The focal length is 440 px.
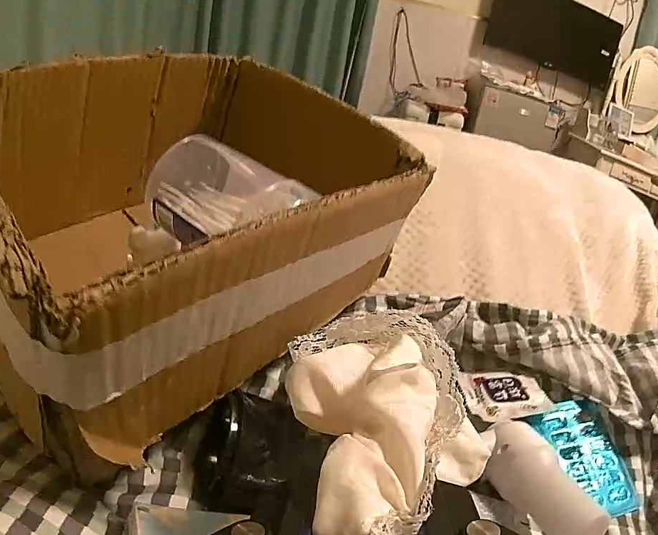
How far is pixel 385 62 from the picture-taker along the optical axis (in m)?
2.069

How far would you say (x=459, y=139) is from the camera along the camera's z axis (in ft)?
1.960

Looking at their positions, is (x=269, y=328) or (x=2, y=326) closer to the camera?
(x=2, y=326)

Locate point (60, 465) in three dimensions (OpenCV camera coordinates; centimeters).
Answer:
(-13.8, 9.2, 17.2)

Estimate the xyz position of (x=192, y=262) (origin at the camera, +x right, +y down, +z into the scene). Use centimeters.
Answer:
(-4.4, -0.2, 13.7)

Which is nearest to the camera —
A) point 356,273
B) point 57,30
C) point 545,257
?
point 356,273

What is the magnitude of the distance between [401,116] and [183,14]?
1.227m

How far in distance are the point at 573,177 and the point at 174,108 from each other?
574 mm

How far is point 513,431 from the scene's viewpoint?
22.9 centimetres

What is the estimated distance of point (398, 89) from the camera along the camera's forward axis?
2117mm

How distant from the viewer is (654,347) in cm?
32.8

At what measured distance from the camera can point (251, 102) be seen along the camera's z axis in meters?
0.377

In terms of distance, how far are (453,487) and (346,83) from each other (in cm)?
233.7

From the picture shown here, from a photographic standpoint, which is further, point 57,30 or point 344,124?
point 57,30

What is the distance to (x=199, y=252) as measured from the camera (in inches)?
5.43

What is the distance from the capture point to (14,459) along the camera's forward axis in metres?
0.160

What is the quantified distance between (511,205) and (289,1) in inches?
80.61

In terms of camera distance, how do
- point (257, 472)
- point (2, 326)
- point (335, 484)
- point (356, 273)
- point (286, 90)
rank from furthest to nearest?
point (286, 90)
point (356, 273)
point (257, 472)
point (2, 326)
point (335, 484)

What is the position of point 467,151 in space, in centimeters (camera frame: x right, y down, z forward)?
(18.3, -16.1, 55.8)

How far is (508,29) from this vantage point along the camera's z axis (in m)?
1.859

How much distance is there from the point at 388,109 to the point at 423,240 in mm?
1932

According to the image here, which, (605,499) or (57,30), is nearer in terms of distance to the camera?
(605,499)
